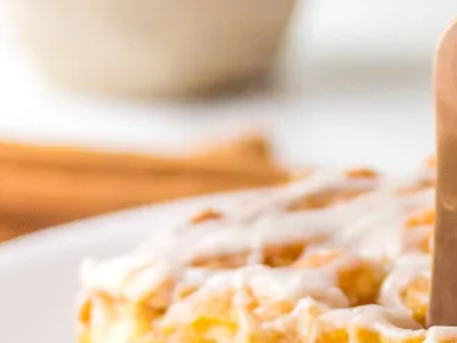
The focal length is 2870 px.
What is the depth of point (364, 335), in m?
0.255
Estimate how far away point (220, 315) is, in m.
0.261
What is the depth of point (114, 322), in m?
0.271
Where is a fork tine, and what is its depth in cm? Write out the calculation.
Location: (453, 250)
Edges: (447, 327), (449, 174)
Size in the image = √((449 - 447)² + (327 - 174)²) = 153 px
Real size ≈ 1.4 cm
Depth = focal length × real size / size in the image = 2870 × 1.4 / 153 = 26.3 cm
